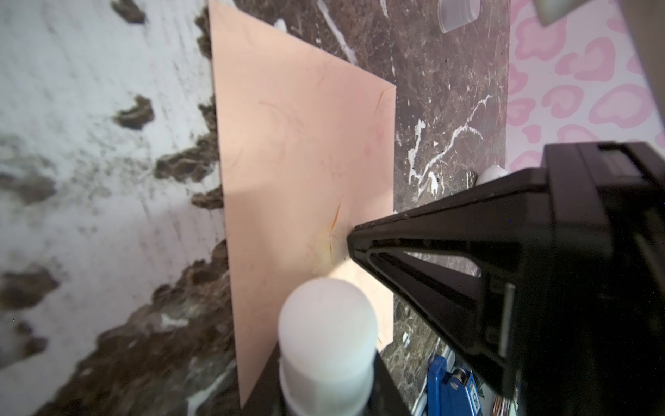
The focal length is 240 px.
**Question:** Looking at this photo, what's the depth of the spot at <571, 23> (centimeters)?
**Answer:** around 44.7 cm

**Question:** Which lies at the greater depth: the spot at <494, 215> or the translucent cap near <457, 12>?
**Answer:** the translucent cap near <457, 12>

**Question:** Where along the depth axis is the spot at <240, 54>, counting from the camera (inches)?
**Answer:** around 3.0 in

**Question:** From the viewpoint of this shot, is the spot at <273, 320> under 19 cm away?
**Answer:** yes

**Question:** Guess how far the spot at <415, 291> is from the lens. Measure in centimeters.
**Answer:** around 10.5 cm

